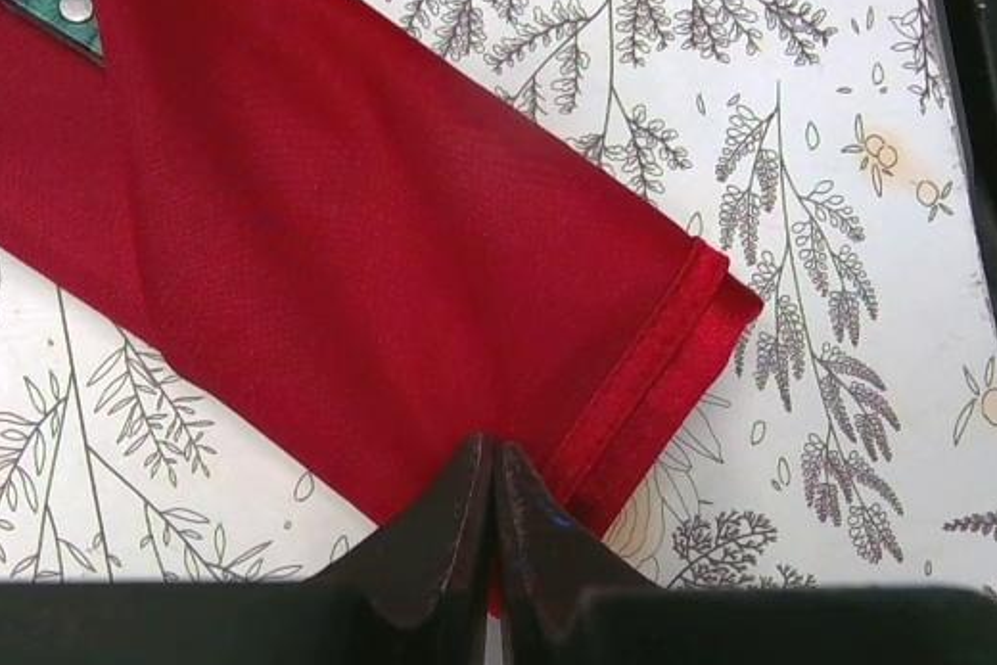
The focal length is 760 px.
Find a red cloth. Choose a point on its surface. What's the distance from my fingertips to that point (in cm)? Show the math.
Where the fingertips would meet: at (492, 456), depth ≈ 14.9 cm
Red cloth: at (342, 234), depth ≈ 15.0 cm
Forward = object depth - fingertip depth = 15.0 - 14.9 = 0.1 cm
Right of the fingertips ≈ -3.0 cm
Down from the fingertips ≈ -4.4 cm
Distance = √(forward² + right² + down²) = √(0.1² + (-3.0)² + (-4.4)²) = 5.3 cm
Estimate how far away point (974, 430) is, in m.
0.170
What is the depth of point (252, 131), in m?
0.150
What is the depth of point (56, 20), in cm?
14.8
